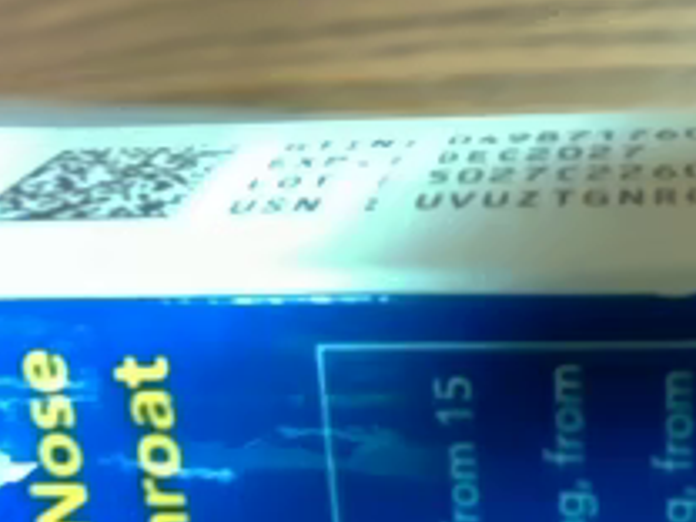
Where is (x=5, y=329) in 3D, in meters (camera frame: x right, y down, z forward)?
(-0.015, 0.003, 0.056)

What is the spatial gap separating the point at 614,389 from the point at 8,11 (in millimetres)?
415

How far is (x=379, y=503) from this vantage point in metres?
0.054

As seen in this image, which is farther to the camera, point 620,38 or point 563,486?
point 620,38

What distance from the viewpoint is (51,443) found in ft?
0.187

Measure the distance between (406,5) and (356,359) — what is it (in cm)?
32.3

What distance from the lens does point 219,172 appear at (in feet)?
0.221

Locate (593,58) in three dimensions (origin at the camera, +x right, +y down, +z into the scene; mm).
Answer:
(76, -63, 332)

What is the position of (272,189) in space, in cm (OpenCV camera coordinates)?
(-0.4, -0.4, 6.4)

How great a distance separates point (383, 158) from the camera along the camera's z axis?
6.7 centimetres

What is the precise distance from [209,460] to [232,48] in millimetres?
346

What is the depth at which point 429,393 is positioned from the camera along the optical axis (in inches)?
2.02

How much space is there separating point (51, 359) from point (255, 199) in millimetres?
14

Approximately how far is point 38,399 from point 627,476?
2.8 cm

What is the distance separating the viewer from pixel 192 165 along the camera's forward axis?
0.227 ft

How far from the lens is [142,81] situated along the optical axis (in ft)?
1.327

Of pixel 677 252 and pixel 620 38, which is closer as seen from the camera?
pixel 677 252

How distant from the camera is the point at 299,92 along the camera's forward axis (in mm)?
377

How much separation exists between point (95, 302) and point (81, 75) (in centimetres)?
37.6

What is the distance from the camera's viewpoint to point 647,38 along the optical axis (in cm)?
32.5
